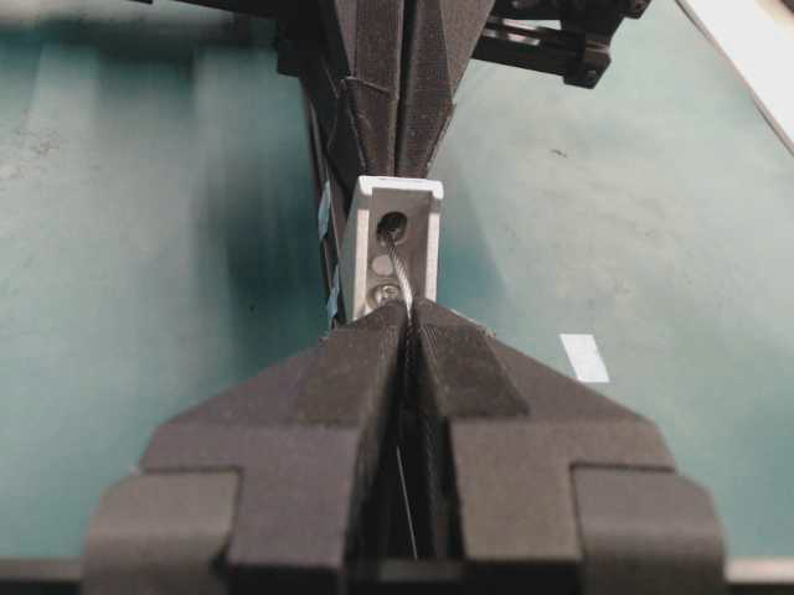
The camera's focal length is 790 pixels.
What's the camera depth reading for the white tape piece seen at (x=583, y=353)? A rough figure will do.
23 centimeters
